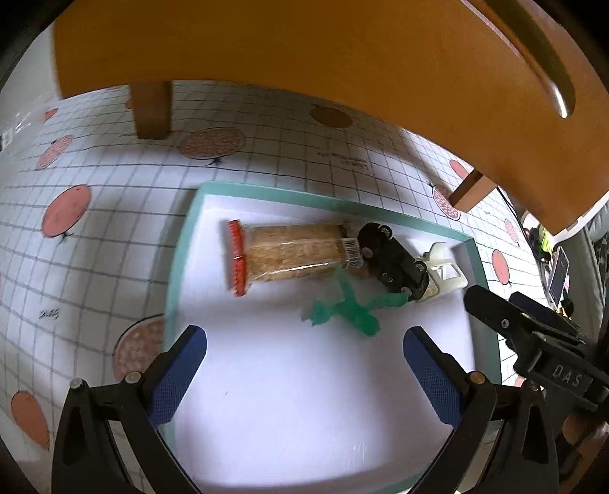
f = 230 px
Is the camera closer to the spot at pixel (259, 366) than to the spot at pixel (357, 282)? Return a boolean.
true
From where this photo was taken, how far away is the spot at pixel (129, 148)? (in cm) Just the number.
19.5
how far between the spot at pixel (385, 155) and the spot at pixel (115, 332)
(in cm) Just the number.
38.4
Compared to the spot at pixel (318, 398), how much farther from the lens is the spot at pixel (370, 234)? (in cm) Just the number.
4.3
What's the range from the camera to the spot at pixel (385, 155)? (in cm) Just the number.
31.1
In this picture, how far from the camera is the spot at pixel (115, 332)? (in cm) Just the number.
12.5
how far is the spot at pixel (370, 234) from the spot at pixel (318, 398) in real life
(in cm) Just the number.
13.5
